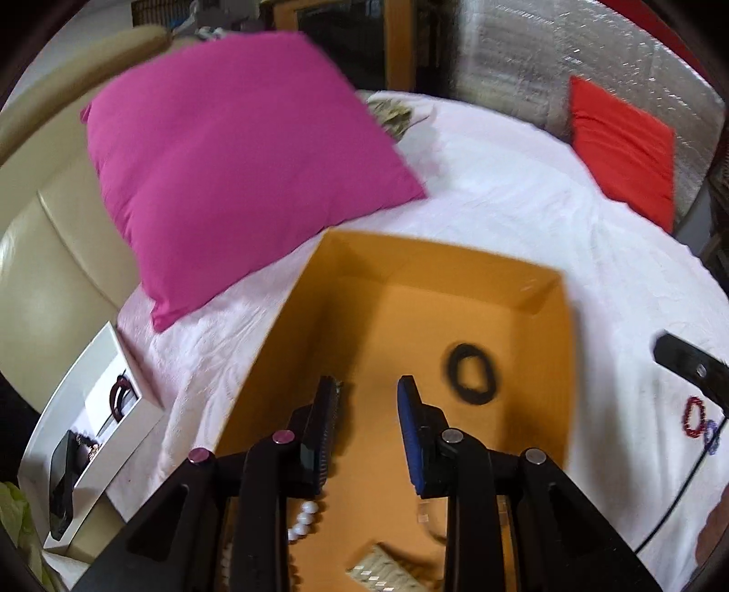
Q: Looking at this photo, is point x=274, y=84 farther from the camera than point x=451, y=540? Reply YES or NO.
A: YES
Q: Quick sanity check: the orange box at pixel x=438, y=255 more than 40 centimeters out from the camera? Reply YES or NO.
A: NO
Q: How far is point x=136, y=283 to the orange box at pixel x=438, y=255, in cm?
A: 35
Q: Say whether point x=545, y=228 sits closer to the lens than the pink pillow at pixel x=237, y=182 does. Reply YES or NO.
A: NO
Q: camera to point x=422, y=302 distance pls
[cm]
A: 24
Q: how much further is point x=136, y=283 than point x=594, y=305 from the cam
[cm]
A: 4
